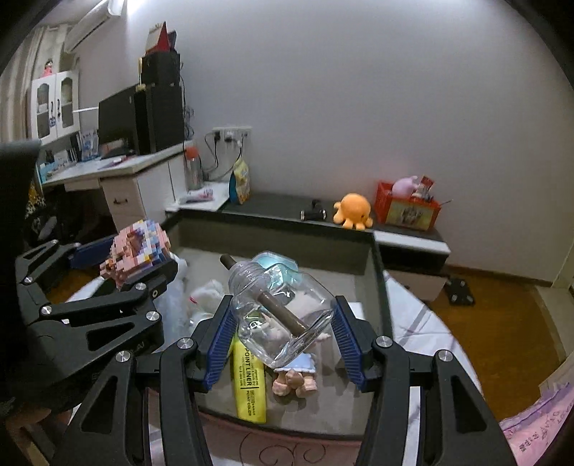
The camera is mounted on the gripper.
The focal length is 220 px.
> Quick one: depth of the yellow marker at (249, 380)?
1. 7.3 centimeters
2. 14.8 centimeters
2
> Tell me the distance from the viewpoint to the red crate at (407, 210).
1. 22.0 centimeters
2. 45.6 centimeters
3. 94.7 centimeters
3
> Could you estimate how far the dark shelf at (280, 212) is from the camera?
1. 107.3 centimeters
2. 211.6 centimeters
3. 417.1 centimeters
1
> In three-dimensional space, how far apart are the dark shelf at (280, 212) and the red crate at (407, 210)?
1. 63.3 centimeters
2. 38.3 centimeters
1
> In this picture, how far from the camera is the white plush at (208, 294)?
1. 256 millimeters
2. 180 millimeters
2
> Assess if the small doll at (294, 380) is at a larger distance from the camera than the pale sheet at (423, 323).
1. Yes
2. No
2
